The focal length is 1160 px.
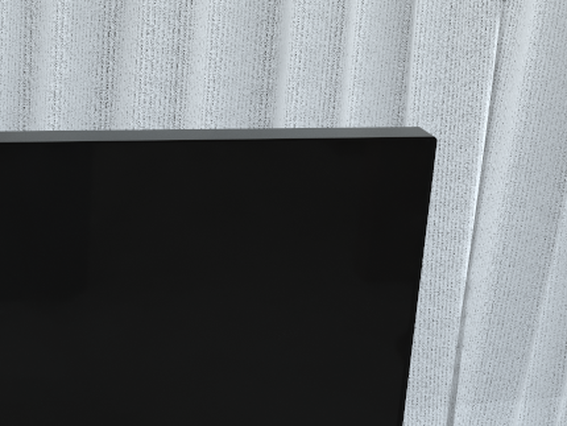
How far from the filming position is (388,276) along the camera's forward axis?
1.96 feet

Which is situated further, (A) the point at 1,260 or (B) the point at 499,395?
(B) the point at 499,395

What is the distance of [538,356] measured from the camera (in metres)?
2.39

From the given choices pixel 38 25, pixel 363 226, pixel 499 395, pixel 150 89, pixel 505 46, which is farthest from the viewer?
pixel 499 395

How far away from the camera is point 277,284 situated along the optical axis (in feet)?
1.90

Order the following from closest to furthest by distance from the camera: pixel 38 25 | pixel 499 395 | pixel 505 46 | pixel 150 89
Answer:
pixel 38 25
pixel 150 89
pixel 505 46
pixel 499 395

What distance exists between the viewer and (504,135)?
2.17 m

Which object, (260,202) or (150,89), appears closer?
(260,202)

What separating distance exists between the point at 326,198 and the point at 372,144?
0.11 feet

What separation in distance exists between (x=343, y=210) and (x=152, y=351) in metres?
0.12

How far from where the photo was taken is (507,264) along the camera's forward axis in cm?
228

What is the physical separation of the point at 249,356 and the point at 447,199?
63.7 inches

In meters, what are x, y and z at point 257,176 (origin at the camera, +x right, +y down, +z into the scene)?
(-0.01, -0.02, 0.55)

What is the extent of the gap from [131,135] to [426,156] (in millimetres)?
148

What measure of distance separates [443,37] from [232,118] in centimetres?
40

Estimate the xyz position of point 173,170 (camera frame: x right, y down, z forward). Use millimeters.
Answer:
(-51, -20, 539)

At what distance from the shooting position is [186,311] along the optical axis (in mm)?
566

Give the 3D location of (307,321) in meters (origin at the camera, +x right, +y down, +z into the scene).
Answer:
(0.01, 0.05, 0.59)

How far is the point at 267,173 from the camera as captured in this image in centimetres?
55

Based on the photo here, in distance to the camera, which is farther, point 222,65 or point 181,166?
point 222,65

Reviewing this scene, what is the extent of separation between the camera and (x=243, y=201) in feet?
1.82

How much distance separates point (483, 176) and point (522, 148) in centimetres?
11

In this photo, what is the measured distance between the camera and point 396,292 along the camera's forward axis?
1.97 feet
